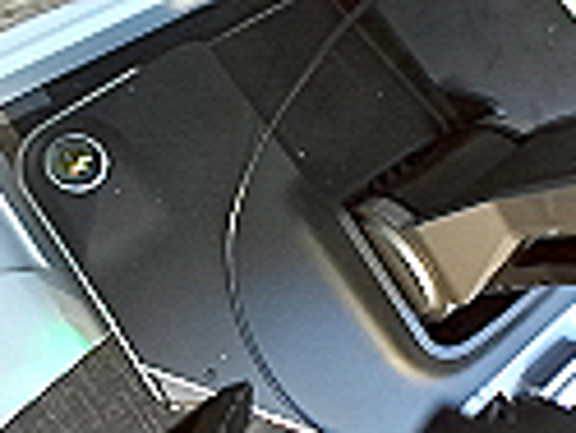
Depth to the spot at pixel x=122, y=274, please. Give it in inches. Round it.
Looking through the camera, the spot at pixel x=122, y=274 is about 15 inches away.
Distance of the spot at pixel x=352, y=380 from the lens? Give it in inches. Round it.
In camera coordinates, the spot at pixel x=352, y=380 has a depth of 15 inches.
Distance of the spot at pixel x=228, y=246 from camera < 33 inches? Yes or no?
Yes
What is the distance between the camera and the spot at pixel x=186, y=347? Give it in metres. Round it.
The z-distance from the camera to the spot at pixel x=186, y=347 is 0.37 metres.
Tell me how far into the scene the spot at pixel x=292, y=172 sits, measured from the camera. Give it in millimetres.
The spot at pixel x=292, y=172 has a depth from the camera of 421 millimetres.
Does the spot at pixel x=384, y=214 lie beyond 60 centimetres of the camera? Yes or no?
No
